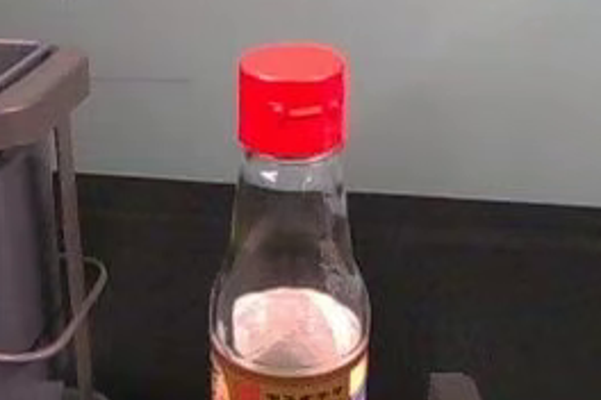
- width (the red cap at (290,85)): 3 cm
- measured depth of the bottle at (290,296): 25 cm
